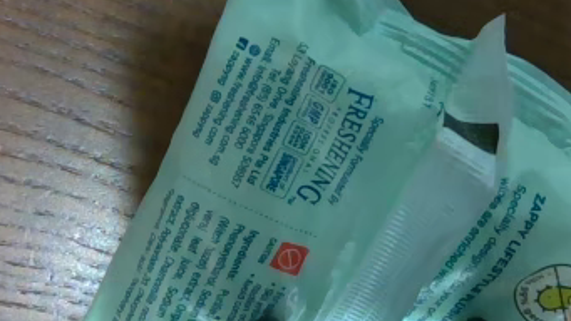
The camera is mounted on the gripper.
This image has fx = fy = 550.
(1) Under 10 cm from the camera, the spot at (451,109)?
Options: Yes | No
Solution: Yes
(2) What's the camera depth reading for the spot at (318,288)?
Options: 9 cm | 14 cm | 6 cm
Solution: 9 cm
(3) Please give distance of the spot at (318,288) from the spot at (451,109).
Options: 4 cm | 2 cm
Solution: 4 cm
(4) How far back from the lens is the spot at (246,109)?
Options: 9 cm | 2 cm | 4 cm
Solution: 9 cm
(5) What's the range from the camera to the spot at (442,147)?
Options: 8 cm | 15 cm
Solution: 8 cm
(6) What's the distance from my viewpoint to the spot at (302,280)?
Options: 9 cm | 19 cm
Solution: 9 cm
